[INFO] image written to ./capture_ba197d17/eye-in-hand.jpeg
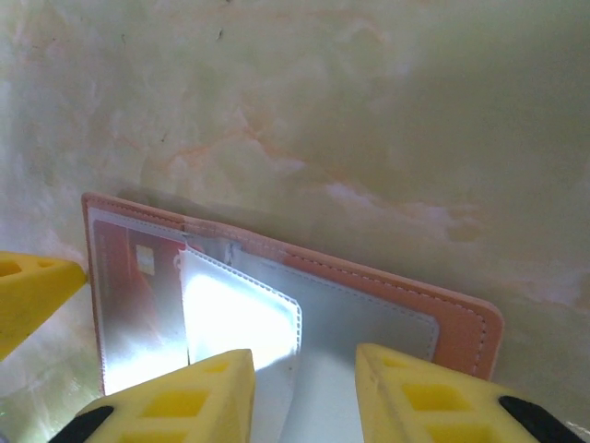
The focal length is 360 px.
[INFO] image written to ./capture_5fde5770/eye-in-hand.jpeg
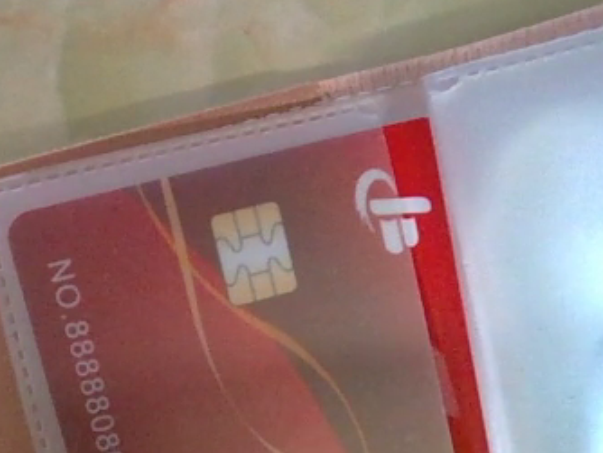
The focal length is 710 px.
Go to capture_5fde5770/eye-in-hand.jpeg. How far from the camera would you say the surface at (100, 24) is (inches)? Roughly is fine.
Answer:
4
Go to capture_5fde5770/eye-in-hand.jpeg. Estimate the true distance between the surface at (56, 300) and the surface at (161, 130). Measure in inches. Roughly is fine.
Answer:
1
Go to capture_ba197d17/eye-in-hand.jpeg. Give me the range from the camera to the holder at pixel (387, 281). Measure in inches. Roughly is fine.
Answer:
4
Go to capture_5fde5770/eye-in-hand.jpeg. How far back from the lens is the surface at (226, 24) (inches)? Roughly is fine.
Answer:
4
